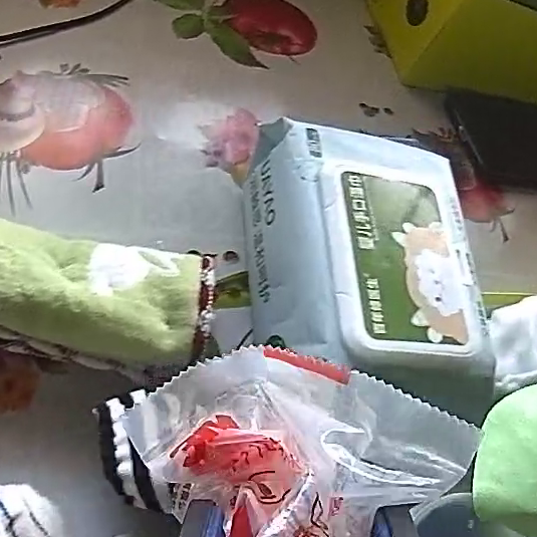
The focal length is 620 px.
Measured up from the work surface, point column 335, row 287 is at 6.3 centimeters.
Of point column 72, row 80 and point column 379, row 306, point column 379, row 306 is higher.
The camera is 25.5 centimeters above the work surface.
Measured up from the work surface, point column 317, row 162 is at 5.9 centimeters.
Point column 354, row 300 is 6.6 centimeters above the work surface.
